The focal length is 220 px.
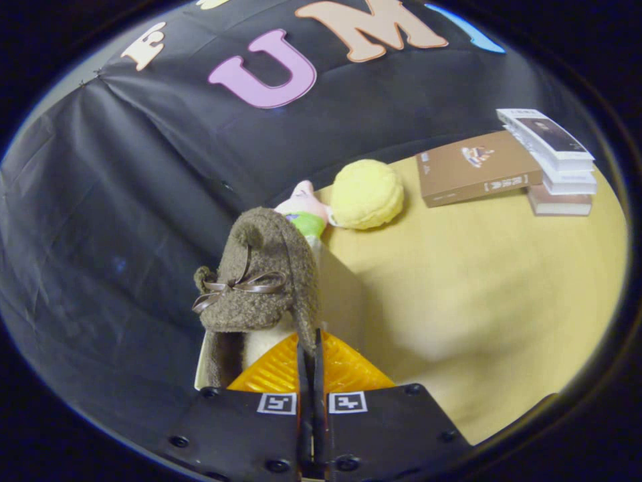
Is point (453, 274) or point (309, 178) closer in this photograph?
point (453, 274)

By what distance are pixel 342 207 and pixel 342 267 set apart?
16.9 cm

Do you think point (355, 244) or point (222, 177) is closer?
point (355, 244)

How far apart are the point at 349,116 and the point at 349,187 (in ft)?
1.135

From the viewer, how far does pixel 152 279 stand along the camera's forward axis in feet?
2.040

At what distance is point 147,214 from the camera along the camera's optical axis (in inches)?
24.24

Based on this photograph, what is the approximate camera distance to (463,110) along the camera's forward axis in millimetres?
442

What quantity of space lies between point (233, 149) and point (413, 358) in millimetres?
877

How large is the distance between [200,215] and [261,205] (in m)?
0.268

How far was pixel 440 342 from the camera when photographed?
0.873 feet

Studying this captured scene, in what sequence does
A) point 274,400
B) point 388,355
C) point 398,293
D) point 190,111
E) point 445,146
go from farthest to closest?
1. point 190,111
2. point 445,146
3. point 398,293
4. point 388,355
5. point 274,400

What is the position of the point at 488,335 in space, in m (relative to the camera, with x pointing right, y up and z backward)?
(0.253, -0.156, -0.226)

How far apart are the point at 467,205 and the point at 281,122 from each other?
60.7cm

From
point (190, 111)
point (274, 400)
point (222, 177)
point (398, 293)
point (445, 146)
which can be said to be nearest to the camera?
point (274, 400)

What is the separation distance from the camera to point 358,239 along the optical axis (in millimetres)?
474

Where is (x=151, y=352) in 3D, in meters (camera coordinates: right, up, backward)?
(-0.643, -0.479, -0.536)

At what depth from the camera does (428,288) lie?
0.330 m

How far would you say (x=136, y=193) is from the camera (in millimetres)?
578

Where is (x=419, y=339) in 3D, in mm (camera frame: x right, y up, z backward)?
(157, -174, -288)

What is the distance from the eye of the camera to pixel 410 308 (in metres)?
0.328

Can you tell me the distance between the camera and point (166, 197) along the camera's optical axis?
0.674m

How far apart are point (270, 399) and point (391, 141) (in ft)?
2.462

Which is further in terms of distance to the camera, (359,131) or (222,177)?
(222,177)
